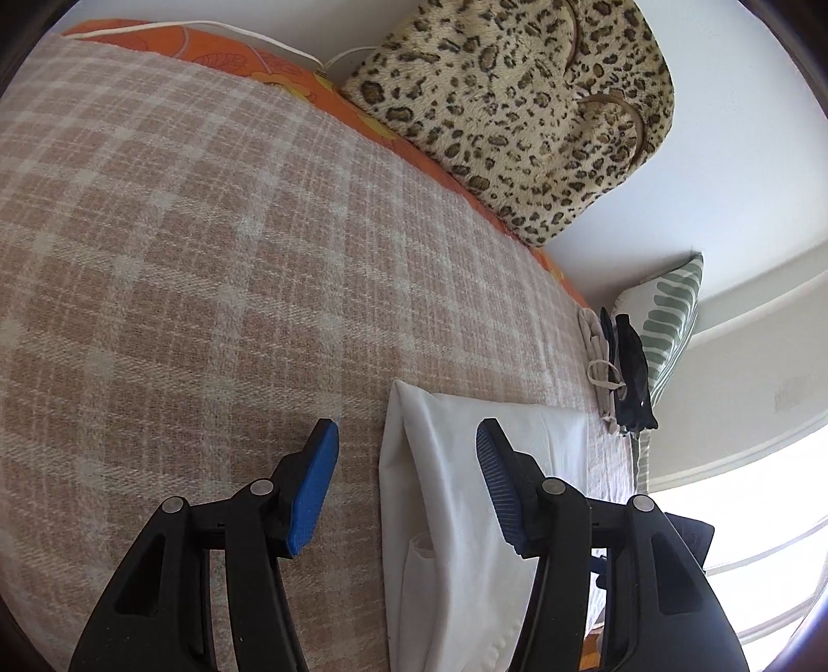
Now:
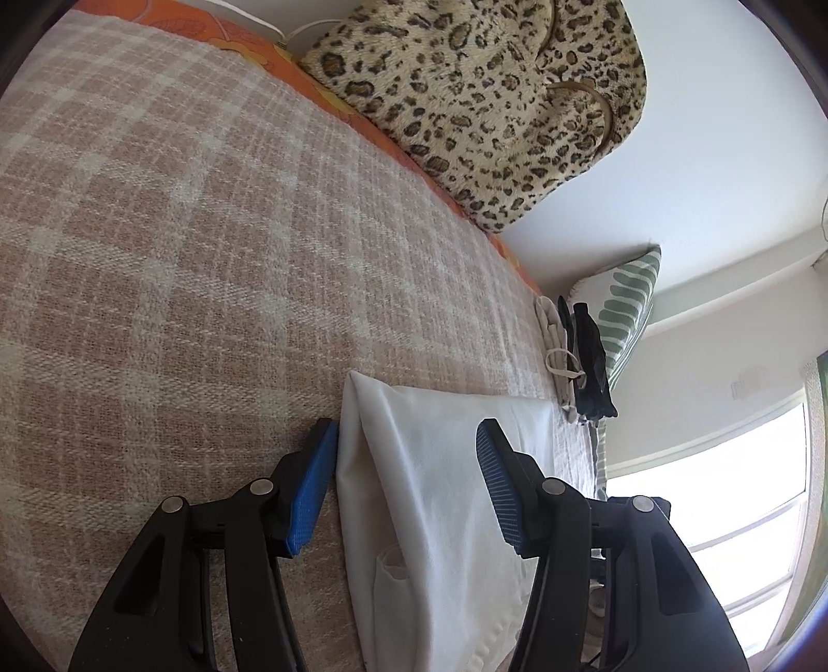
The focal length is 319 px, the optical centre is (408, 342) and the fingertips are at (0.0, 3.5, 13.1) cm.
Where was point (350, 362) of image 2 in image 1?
[396, 372]
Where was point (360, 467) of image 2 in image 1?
[400, 461]
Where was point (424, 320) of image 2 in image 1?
[465, 334]
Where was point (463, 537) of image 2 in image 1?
[487, 531]
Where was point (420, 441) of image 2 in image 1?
[453, 442]
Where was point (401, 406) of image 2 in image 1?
[439, 410]
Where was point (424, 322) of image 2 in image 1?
[465, 336]
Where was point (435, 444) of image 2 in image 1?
[466, 445]
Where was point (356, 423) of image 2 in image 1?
[399, 423]
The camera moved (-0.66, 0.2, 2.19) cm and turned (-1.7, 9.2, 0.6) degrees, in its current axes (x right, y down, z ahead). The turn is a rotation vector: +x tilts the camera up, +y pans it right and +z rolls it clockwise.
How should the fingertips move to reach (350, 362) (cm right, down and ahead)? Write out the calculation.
Match in image 1: (396, 372)
Lens distortion: small
Corrected for the turn = (396, 372) rotated by (1.7, -9.2, -0.6) degrees = (344, 363)
Parallax in x = 344 - 350 = -6 px, too small to triangulate
Depth ~ 14.4 cm
Right of the camera = (x - centre x) * depth / focal length = (350 - 408) * 14.4 / 319 = -2.6 cm
Down from the camera = (y - centre y) * depth / focal length = (362 - 342) * 14.4 / 319 = 0.9 cm
Offset = (right, down, depth) - fingertips = (-2.6, 0.9, 14.4) - (0.0, 3.5, 13.1) = (-2.6, -2.6, 1.3) cm
Between the fingers? no
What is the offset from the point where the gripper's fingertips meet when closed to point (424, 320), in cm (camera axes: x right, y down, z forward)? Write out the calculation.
Match in image 1: (465, 334)
Lens distortion: small
Corrected for the turn = (465, 334) rotated by (1.7, -9.2, -0.6) degrees = (413, 324)
Parallax in x = 413 - 424 = -11 px
Pixels from centre = 413 - 408 = 5 px
Depth = (focal length * move right - pixels from centre * move ahead) / parallax = (319 * (-0.66) - 5 * 2.19) / (-11) = (-210.54 - 10.95) / (-11) = -221.49 / (-11) = 20.1 cm
Right of the camera = (x - centre x) * depth / focal length = (424 - 408) * 20.1 / 319 = 1.0 cm
Down from the camera = (y - centre y) * depth / focal length = (320 - 342) * 20.1 / 319 = -1.4 cm
Offset = (right, down, depth) - fingertips = (1.0, -1.4, 20.1) - (0.0, 3.5, 13.1) = (1.0, -4.9, 7.0) cm
Between the fingers? no
